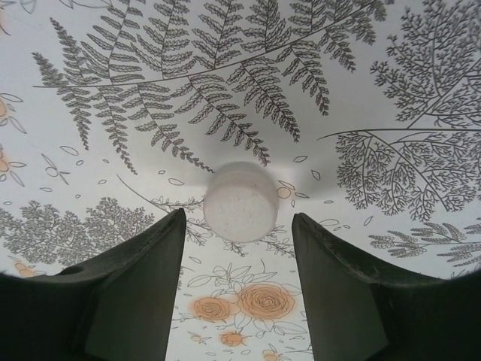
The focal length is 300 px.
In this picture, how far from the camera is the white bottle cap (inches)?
5.8 in
